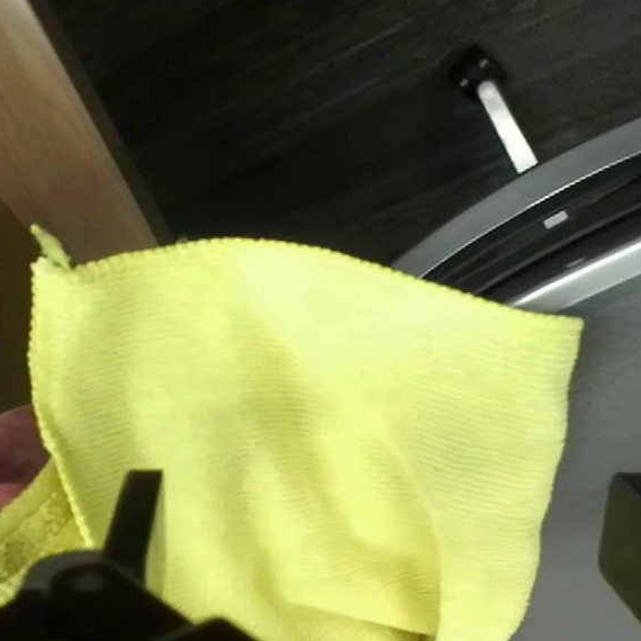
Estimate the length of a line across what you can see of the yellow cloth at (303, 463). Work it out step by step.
Actual span ~ 13.2 cm
Edges: (33, 396), (540, 522)
Span in pixels = sqrt((540 - 33)**2 + (522 - 396)**2) = 522 px
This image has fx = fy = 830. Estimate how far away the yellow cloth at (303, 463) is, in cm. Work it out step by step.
Distance from the camera = focal length * actual span / span in pixels = 830 * 13.2 / 522 = 21.0 cm
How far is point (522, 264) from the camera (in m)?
0.687
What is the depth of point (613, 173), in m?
0.682
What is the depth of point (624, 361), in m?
0.209
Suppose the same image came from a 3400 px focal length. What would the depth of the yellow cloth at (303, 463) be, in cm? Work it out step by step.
Distance from the camera = focal length * actual span / span in pixels = 3400 * 13.2 / 522 = 86.0 cm
